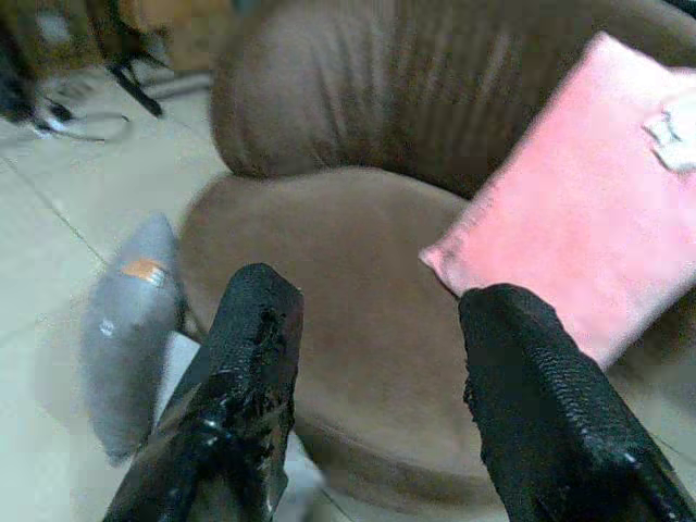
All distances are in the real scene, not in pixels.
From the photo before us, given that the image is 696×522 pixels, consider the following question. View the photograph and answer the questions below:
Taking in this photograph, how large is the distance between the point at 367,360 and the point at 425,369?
76 millimetres

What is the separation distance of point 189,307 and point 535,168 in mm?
519

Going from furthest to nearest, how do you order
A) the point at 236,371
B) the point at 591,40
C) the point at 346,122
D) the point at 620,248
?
the point at 346,122
the point at 591,40
the point at 620,248
the point at 236,371

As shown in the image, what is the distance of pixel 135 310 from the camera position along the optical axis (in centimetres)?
64.3

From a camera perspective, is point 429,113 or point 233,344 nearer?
point 233,344

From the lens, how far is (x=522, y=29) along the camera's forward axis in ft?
2.40

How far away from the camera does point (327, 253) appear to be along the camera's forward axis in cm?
68.6

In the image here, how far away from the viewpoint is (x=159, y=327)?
661 millimetres

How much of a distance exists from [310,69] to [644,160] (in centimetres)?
54.7

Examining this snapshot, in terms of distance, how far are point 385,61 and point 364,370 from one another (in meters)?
0.56

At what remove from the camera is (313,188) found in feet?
2.74

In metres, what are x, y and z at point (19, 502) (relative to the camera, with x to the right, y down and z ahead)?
(-0.584, 0.429, 0.793)

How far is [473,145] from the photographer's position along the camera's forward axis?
0.81 metres

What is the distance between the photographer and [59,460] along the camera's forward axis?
2.764 feet

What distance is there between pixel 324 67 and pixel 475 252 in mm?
445

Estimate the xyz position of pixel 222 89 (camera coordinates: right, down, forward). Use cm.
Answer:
(-21.6, -29.1, 75.5)

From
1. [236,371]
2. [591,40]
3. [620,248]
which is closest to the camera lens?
[236,371]

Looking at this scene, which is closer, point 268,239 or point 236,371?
point 236,371

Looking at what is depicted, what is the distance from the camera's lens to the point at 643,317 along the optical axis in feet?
1.60

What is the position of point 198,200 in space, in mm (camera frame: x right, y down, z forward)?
(-278, -110, 821)

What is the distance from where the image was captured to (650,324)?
57.3 centimetres

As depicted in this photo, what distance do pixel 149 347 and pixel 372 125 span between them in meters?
0.56
